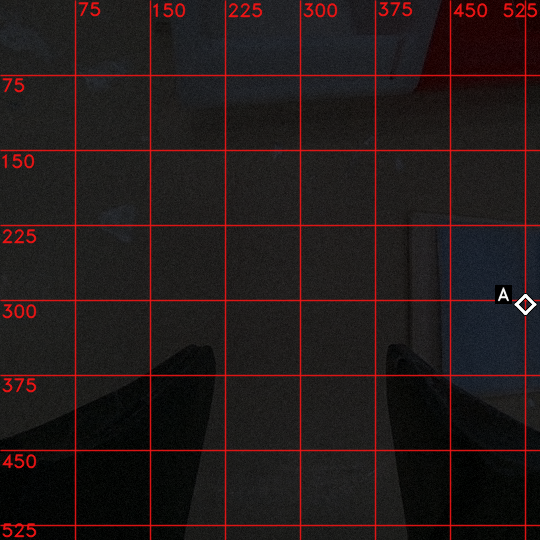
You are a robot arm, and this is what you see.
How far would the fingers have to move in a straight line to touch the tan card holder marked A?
0.188 m
